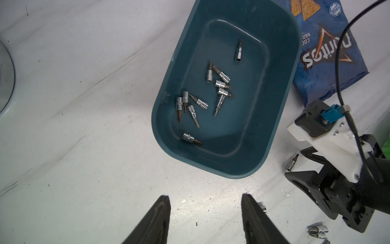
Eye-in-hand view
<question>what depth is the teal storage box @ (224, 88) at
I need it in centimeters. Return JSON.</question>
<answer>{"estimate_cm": 24.6}</answer>
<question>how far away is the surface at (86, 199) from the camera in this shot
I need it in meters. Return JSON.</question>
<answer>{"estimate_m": 0.207}</answer>
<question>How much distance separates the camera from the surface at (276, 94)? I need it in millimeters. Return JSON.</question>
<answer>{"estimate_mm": 214}</answer>
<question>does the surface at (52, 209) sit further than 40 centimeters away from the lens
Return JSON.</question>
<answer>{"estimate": false}</answer>
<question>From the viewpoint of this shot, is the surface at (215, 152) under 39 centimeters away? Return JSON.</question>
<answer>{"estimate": true}</answer>
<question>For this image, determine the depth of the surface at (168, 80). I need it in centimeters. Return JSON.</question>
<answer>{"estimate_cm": 17.1}</answer>
